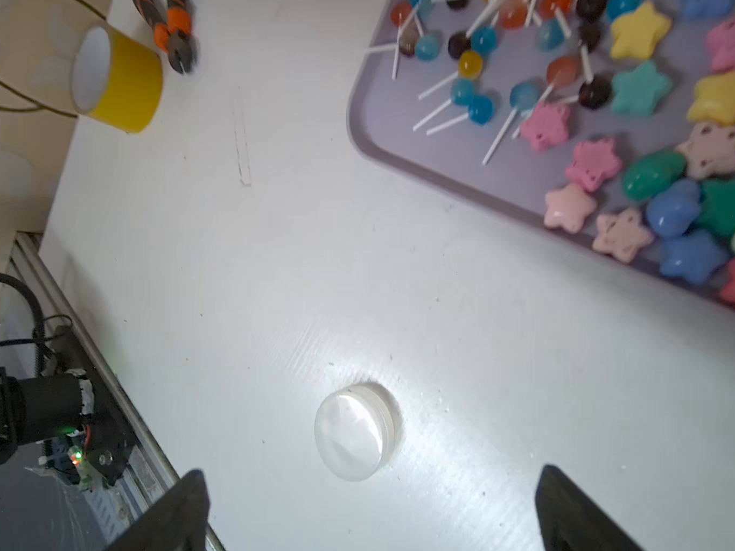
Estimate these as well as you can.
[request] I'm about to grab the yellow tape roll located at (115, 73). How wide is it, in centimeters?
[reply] 10.2 centimeters
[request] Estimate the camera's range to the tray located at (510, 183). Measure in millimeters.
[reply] 201 millimeters
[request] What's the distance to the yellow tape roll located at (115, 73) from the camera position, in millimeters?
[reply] 356 millimeters
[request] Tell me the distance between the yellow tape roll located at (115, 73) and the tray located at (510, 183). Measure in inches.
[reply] 15.3 inches
